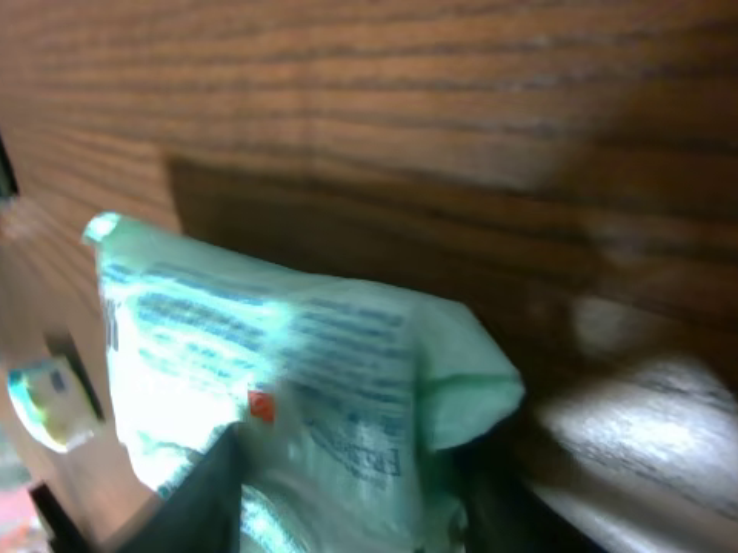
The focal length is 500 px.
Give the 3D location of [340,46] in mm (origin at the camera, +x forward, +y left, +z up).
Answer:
(89, 5, 41)

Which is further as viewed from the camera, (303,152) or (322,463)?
(303,152)

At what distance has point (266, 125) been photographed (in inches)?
4.24

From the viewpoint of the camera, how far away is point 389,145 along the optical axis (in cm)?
8.9

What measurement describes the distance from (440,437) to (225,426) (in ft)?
0.126

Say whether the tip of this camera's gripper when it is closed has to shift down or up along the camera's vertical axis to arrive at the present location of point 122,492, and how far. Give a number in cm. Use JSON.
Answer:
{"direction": "down", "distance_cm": 11.2}

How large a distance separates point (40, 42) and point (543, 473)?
211 millimetres

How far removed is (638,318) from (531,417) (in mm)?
27

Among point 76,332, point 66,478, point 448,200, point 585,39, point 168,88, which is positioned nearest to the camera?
point 585,39

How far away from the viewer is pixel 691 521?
7.6 cm

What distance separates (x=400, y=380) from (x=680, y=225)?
4.0 centimetres

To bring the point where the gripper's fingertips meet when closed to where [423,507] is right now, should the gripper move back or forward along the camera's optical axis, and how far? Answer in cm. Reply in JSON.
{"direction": "back", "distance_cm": 2.2}

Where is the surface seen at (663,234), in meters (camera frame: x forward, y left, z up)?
(0.066, -0.037, 0.005)

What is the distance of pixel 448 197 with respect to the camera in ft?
0.277

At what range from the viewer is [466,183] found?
0.081 metres

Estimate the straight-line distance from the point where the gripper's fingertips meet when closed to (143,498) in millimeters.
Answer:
254

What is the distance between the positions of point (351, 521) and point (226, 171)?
3.42 inches

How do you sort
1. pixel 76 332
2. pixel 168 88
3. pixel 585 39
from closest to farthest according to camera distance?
pixel 585 39
pixel 168 88
pixel 76 332

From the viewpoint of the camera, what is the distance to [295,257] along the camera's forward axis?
11.6cm

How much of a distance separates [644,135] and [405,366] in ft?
0.137

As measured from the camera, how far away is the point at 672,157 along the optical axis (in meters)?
0.062

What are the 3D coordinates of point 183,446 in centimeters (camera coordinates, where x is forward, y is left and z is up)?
(9.9, 3.8, -3.5)

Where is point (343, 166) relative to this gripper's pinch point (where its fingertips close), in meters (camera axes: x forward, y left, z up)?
(0.003, -0.002, 0.056)

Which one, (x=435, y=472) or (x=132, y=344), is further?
(x=132, y=344)

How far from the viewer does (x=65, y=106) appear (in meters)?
0.177

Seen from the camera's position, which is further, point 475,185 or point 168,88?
point 168,88

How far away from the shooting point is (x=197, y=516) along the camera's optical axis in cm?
6.0
